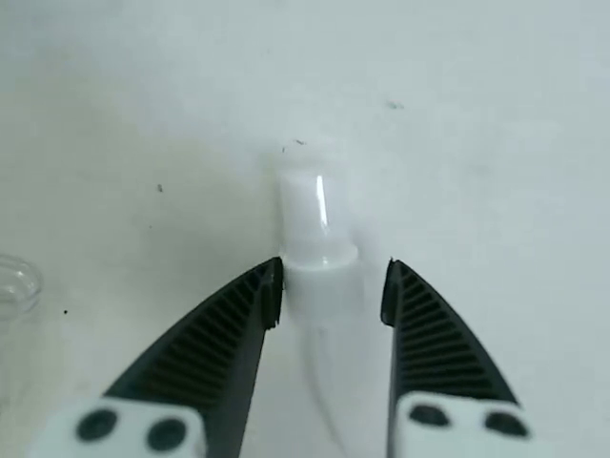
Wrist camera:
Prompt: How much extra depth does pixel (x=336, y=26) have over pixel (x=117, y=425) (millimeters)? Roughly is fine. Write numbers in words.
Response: Fifty-seven millimetres.

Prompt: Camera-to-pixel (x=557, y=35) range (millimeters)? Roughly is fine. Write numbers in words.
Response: One hundred twenty-eight millimetres.

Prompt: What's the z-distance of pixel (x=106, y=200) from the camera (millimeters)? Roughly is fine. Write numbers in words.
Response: One hundred forty-five millimetres.

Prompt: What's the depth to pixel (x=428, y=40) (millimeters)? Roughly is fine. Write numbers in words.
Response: One hundred twenty-nine millimetres.

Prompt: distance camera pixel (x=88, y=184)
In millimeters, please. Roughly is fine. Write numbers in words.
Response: One hundred forty-four millimetres.

